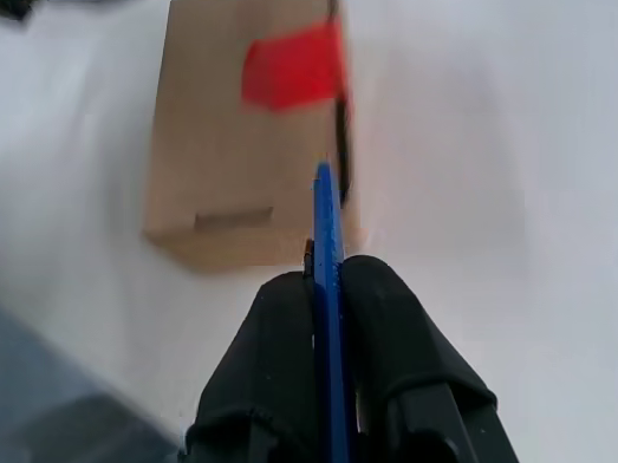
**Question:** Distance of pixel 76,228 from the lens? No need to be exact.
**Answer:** 30 centimetres.

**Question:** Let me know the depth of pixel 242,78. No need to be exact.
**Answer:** 23 centimetres.

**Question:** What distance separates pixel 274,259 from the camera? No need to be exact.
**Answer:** 24 centimetres.

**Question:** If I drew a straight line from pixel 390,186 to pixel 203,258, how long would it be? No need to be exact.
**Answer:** 11 centimetres.

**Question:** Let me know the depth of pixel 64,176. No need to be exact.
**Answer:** 32 centimetres.

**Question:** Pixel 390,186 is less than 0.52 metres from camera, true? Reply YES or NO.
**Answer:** YES.

